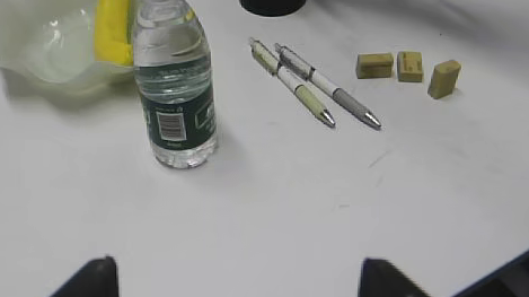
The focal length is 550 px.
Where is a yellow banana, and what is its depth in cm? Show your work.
Position in the image: (112, 45)
Edges: (97, 1), (130, 1)
Apparent span = 130 - 97 = 33 px
True span ~ 3.3 cm
Depth = focal length * true span / apparent span = 550 * 3.3 / 33 = 55.0 cm
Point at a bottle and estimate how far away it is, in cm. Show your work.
Position in the image: (172, 53)
Edges: (136, 65), (210, 59)
Apparent span = sqrt((210 - 136)**2 + (65 - 59)**2) = 74 px
True span ~ 5.4 cm
Depth = focal length * true span / apparent span = 550 * 5.4 / 74 = 40.1 cm
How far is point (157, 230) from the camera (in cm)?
42.8
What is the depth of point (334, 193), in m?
0.443
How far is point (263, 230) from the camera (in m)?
0.423
